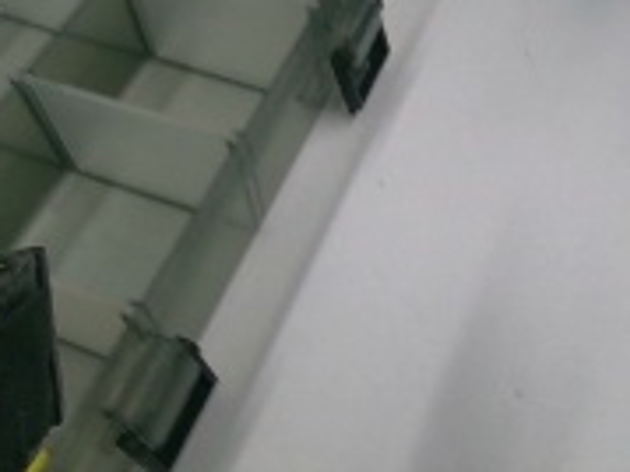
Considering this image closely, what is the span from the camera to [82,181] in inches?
9.15

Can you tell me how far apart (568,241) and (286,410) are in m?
0.091

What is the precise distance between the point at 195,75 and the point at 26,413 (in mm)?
186

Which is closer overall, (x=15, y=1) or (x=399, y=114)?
(x=399, y=114)

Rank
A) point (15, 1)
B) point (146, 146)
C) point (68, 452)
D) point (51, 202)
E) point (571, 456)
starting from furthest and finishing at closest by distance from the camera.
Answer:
1. point (15, 1)
2. point (51, 202)
3. point (146, 146)
4. point (571, 456)
5. point (68, 452)

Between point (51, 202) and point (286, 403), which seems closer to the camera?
point (286, 403)

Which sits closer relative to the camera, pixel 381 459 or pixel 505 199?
pixel 381 459

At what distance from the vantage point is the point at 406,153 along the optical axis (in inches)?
9.13

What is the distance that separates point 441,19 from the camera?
25.9cm

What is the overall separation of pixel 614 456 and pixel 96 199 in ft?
0.520

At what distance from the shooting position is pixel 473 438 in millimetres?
188

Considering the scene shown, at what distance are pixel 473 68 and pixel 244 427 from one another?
13.5 cm

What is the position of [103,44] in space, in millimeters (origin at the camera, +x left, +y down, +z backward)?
(63, -57, -231)

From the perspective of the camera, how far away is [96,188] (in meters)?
0.231

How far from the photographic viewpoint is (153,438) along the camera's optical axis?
0.552 ft

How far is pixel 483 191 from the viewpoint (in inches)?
8.76

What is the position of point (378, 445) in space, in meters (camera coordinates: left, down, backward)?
(-0.016, 0.052, -0.189)

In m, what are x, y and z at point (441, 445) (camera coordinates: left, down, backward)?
(-0.032, 0.052, -0.187)

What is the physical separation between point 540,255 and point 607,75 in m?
0.072

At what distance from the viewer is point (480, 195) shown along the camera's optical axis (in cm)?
22.2

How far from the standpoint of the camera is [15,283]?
3.14 inches

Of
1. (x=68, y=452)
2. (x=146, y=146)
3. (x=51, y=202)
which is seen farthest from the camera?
(x=51, y=202)
